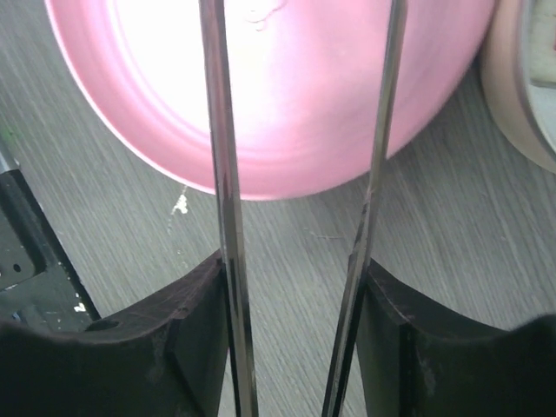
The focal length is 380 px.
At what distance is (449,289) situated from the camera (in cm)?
19.4

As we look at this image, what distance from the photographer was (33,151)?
246mm

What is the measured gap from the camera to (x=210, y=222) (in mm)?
224

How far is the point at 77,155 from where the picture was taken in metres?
0.238

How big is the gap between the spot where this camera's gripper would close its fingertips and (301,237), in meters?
0.061

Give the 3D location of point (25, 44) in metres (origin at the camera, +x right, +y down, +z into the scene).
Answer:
(-0.147, -0.095, 0.227)

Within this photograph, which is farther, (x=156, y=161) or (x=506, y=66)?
(x=156, y=161)

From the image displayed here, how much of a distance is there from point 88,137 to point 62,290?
0.371 ft

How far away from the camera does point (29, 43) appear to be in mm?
226

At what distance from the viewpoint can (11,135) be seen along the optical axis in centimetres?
24.7

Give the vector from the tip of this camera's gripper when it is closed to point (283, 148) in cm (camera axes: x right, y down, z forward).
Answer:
(-0.3, -5.0, 4.1)

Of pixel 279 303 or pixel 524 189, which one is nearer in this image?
pixel 524 189

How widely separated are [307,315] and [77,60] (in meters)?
0.182

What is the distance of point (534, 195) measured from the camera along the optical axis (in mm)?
170

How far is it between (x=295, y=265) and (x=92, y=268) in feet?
0.465

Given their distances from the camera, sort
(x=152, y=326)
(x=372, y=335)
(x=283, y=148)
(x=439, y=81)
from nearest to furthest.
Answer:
(x=152, y=326) < (x=372, y=335) < (x=439, y=81) < (x=283, y=148)

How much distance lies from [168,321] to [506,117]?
139mm

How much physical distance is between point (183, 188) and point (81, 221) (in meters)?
0.081

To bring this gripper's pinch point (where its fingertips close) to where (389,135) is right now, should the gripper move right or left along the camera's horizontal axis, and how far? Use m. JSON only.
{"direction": "right", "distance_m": 0.042}

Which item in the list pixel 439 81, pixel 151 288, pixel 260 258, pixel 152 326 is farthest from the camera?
pixel 151 288

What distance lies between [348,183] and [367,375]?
103 mm

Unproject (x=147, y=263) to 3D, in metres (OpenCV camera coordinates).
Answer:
(-0.083, 0.035, 0.244)

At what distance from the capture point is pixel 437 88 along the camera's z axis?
0.147m

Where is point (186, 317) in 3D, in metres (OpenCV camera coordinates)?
(-0.021, 0.025, 0.086)

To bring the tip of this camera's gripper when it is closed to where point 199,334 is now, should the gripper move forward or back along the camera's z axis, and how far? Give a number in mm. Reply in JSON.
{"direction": "back", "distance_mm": 51}

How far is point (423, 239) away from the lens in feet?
0.625
